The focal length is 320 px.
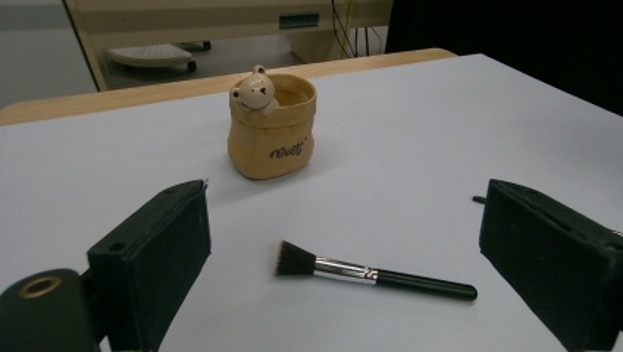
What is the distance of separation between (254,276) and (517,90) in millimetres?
536

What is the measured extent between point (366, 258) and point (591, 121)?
1.485 ft

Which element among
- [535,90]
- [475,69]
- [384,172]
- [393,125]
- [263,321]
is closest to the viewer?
[263,321]

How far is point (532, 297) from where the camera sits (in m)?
0.077

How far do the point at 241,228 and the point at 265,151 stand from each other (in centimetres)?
7.0

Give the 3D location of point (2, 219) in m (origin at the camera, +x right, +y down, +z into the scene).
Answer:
(-0.244, 0.035, 0.250)

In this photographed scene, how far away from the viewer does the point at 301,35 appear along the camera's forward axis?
6.712ft

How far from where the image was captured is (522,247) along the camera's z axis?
0.079 m

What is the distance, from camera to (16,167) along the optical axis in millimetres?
294

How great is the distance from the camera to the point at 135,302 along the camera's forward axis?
61 millimetres

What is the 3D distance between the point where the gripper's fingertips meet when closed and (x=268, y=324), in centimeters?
13.3

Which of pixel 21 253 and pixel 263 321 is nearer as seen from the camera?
pixel 263 321

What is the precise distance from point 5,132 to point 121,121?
4.26 inches

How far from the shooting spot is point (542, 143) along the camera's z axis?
1.347ft

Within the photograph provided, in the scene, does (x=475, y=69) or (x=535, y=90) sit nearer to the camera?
(x=535, y=90)

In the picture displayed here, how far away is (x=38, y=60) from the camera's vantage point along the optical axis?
3.661 ft

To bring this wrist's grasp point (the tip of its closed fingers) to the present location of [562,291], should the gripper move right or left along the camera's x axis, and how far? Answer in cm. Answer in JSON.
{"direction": "right", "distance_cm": 4.5}

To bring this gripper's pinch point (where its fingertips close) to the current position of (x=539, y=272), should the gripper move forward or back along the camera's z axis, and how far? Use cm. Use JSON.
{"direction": "back", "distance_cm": 3.9}

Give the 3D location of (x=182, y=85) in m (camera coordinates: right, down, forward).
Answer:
(-0.195, -0.135, 0.480)

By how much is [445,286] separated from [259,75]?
21.0 centimetres

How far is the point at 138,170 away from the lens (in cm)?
30.4

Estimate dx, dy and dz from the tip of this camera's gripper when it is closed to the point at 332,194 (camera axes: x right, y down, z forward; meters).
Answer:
(0.010, 0.011, 0.189)

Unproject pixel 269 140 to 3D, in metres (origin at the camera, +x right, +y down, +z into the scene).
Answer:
(-0.037, -0.031, 0.278)

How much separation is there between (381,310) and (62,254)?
0.233m

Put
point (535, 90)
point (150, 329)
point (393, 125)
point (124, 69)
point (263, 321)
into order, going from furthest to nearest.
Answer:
point (124, 69), point (535, 90), point (393, 125), point (263, 321), point (150, 329)

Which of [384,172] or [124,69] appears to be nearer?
[384,172]

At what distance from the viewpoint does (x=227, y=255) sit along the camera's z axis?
0.792 ft
